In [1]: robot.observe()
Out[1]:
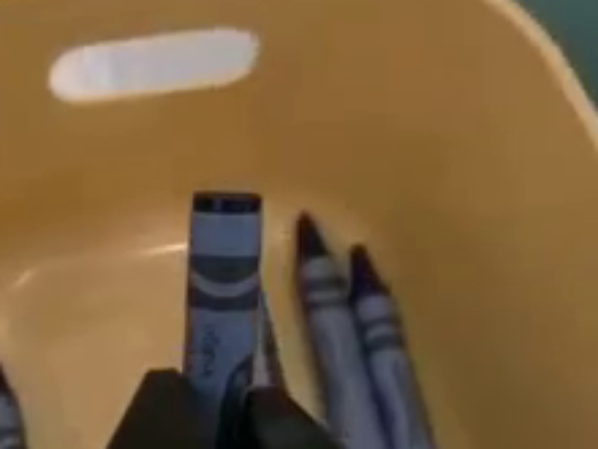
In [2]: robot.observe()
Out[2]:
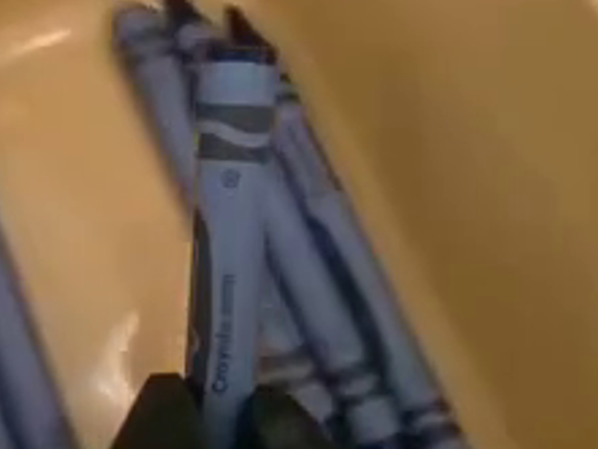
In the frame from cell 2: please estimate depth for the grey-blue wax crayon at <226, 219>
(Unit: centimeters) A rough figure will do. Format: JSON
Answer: {"estimate_cm": 10}
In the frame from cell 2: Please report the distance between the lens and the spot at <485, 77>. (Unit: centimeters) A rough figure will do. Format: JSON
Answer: {"estimate_cm": 13}
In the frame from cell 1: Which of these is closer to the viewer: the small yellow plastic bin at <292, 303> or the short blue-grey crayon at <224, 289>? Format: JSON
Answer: {"estimate": "short blue-grey crayon"}
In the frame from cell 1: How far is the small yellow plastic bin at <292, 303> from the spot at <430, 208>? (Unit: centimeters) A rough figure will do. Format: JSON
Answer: {"estimate_cm": 3}
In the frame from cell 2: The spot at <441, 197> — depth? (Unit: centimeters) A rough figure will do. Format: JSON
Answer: {"estimate_cm": 14}
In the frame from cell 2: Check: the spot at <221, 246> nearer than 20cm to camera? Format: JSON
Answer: {"estimate": true}
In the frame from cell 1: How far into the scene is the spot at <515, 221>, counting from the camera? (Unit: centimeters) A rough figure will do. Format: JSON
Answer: {"estimate_cm": 14}
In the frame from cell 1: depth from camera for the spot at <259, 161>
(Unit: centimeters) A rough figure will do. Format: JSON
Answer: {"estimate_cm": 17}
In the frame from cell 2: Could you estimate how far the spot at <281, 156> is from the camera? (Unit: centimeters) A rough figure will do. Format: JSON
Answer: {"estimate_cm": 15}
